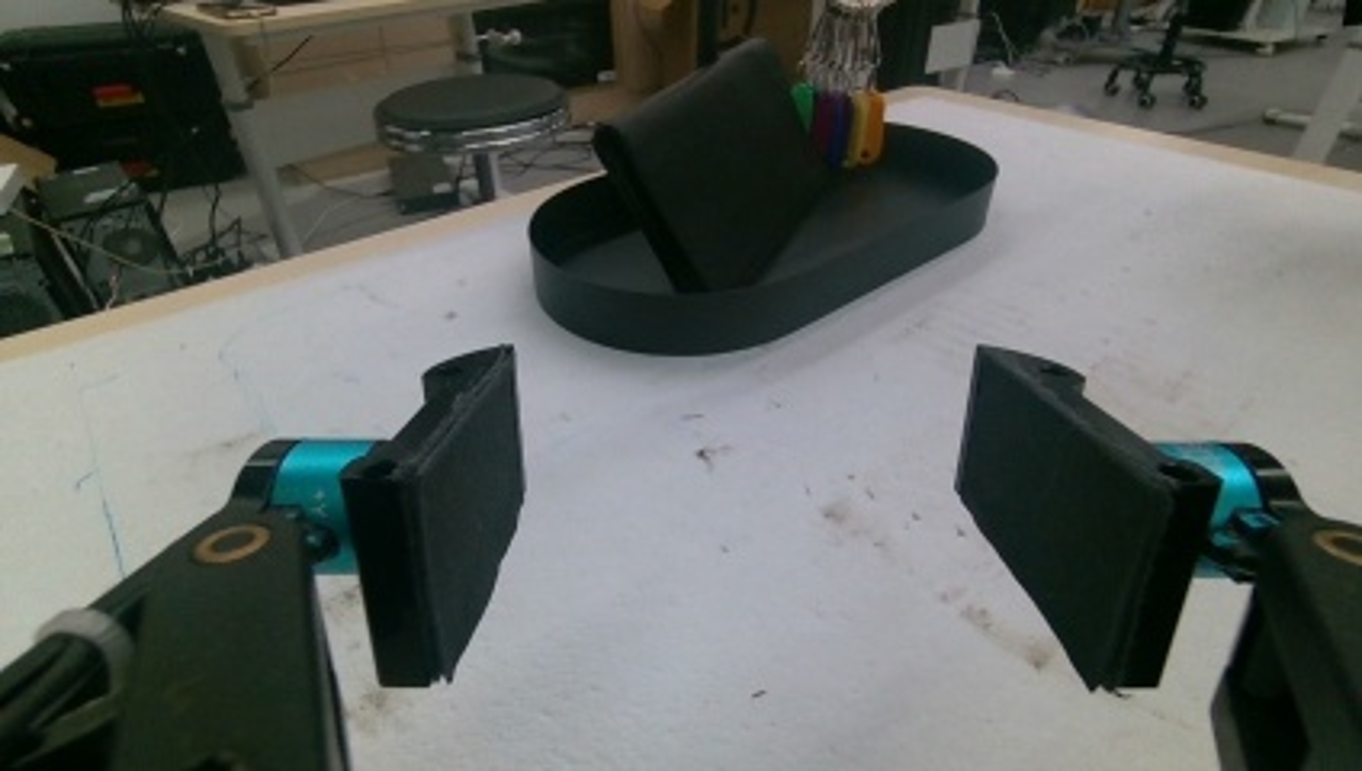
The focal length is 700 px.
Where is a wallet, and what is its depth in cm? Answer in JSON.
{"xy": [724, 159], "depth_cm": 34.7}
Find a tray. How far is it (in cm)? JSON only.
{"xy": [897, 242], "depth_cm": 34.1}
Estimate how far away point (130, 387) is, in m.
0.29
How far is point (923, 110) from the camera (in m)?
0.61
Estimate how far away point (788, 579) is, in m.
0.21
